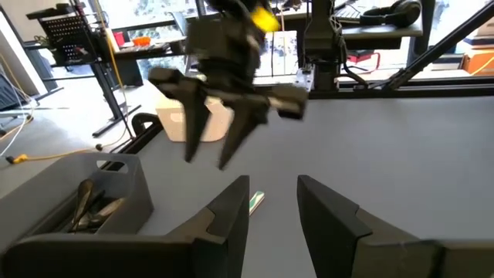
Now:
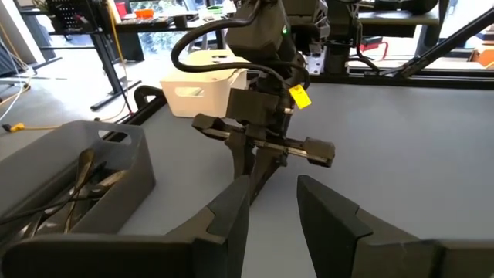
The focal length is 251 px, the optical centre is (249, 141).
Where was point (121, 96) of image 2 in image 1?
[122, 122]
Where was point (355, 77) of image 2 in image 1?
[345, 92]
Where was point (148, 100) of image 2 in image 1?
[145, 126]
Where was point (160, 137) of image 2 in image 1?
[158, 163]
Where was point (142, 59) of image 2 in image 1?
[141, 84]
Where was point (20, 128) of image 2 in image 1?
[23, 159]
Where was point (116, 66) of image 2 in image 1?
[115, 92]
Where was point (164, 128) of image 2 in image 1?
[161, 153]
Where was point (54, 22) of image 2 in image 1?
[55, 54]
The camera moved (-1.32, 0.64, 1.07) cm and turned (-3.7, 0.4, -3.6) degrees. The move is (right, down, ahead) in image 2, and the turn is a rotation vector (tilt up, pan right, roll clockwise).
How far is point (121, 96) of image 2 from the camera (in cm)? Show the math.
Match in image 1: (122, 122)
Lens distortion: small
Corrected for the turn = (122, 122) rotated by (3.7, -0.4, 3.6) degrees = (121, 97)
Parallax in y = 97 − 96 = 1 px, too small to triangulate
Estimated depth ≈ 272.5 cm
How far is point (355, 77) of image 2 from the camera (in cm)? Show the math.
Match in image 1: (345, 92)
Lens distortion: small
Corrected for the turn = (345, 92) rotated by (3.7, -0.4, 3.6) degrees = (348, 81)
Parallax in x = 348 − 355 = -7 px, too small to triangulate
Estimated depth ≈ 55.9 cm
